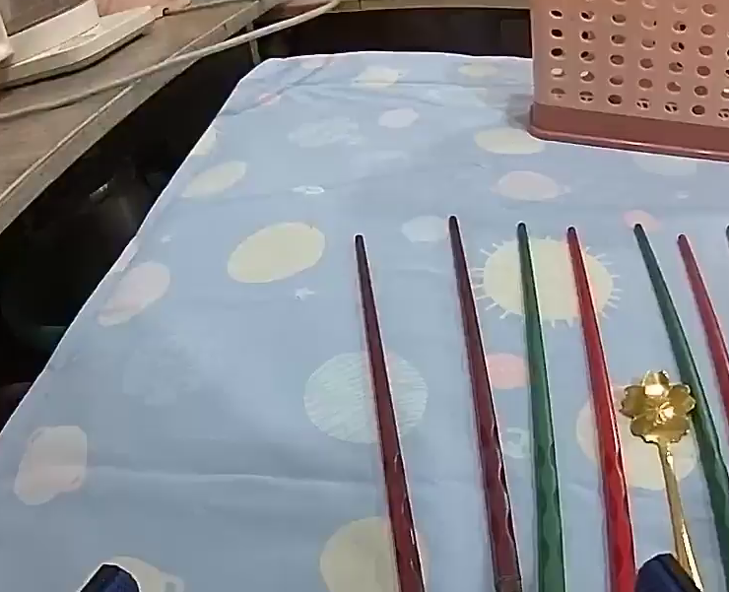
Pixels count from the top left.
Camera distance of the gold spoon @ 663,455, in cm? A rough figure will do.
19 centimeters
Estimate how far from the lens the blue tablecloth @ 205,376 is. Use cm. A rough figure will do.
25 centimeters
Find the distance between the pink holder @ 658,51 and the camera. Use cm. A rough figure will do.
32 centimeters
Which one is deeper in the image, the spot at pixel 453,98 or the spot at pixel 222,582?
the spot at pixel 453,98
